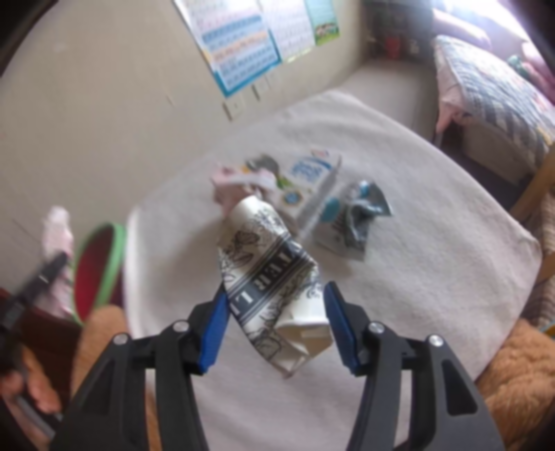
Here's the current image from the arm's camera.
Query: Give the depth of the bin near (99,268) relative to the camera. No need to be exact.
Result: Seen from the camera, the bin near (99,268) lies at a depth of 399 mm.
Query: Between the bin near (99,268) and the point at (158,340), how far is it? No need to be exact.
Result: A straight line from the point at (158,340) to the bin near (99,268) would be 536 mm long.
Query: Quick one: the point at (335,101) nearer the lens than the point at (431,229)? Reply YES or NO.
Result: NO
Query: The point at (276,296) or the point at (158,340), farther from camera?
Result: Of the two, the point at (276,296) and the point at (158,340), the farther is the point at (276,296).
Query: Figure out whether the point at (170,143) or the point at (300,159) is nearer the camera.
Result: Depth-wise, of the point at (300,159) and the point at (170,143), the nearer is the point at (300,159).
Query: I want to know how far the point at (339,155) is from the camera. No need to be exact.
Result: Seen from the camera, the point at (339,155) lies at a depth of 246 mm.
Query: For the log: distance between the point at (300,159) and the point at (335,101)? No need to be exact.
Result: Measured point to point, the point at (300,159) and the point at (335,101) are 237 mm apart.
